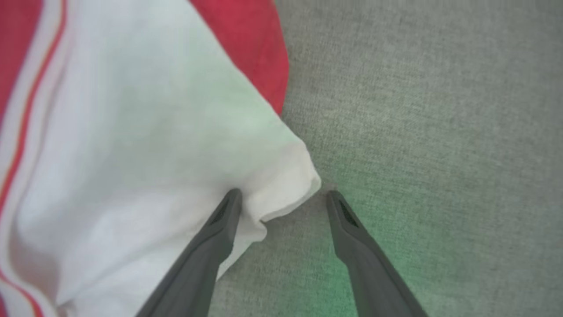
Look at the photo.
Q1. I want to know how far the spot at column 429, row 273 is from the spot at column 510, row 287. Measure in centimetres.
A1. 4.0 cm

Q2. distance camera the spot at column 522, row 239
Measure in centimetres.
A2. 9.4 cm

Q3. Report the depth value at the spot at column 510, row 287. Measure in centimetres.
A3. 9.4 cm

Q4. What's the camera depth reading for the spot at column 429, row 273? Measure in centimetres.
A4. 9.6 cm

